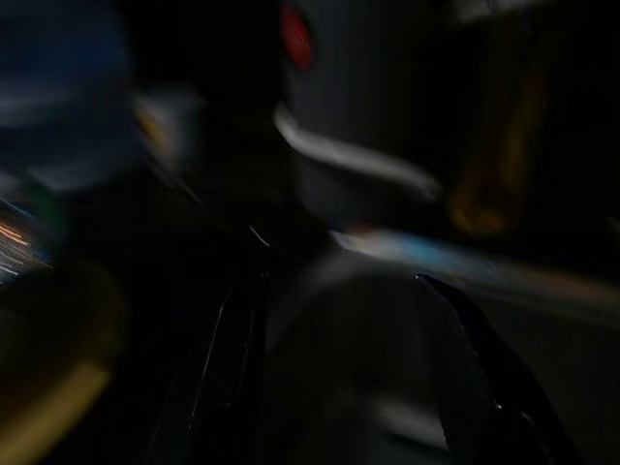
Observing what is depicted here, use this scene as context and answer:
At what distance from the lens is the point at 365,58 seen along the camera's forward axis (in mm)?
284

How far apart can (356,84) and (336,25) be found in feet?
0.141

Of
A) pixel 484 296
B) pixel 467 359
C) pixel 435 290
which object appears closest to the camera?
pixel 467 359

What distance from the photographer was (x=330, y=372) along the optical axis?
359 mm

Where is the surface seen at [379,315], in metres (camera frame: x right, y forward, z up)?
(0.062, 0.352, -0.081)

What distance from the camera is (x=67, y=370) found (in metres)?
0.200

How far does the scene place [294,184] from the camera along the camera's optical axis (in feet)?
1.419

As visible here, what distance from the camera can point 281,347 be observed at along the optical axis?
293mm

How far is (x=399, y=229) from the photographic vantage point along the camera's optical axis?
362 millimetres

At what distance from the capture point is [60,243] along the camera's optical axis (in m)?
0.228

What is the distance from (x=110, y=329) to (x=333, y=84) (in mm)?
226

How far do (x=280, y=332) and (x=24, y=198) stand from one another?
0.621 ft

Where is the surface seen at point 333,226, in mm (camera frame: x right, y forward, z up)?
(22, 369, -1)

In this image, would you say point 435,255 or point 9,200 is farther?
point 435,255

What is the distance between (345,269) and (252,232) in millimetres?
88

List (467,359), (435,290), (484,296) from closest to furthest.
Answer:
(467,359), (435,290), (484,296)

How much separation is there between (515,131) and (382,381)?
26.0 cm

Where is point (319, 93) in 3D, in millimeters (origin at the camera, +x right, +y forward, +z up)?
(7, 311, 104)

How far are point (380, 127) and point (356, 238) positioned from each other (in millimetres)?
105

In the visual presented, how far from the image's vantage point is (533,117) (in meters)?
0.280

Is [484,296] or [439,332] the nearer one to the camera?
[439,332]

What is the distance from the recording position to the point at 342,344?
0.351m
